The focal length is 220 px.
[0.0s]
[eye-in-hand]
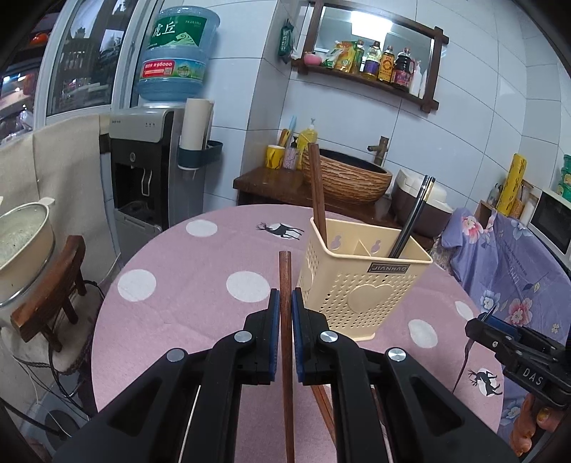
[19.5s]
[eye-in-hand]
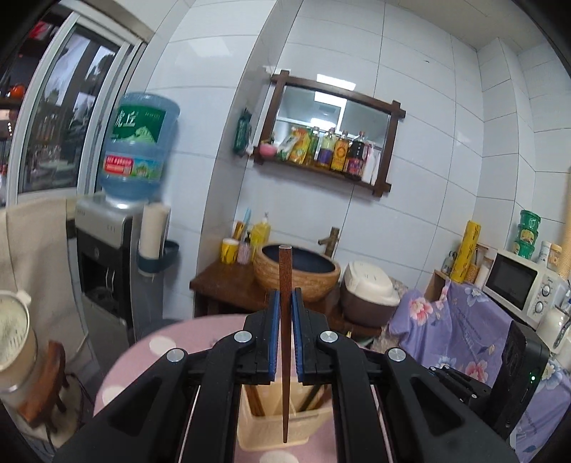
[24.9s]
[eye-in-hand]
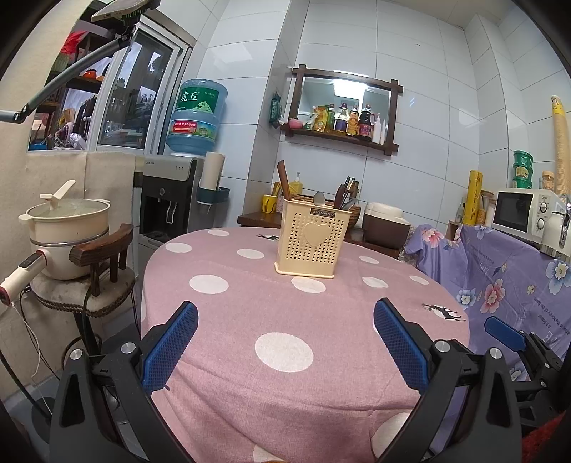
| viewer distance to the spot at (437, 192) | 1211mm |
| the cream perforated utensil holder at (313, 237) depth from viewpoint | 450mm |
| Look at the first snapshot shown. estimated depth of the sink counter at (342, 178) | 715mm |
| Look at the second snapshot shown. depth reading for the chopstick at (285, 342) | 117mm |
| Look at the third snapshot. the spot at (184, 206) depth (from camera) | 876mm |
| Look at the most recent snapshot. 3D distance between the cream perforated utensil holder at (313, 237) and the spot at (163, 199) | 787mm |
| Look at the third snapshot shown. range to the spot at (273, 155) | 1368mm |
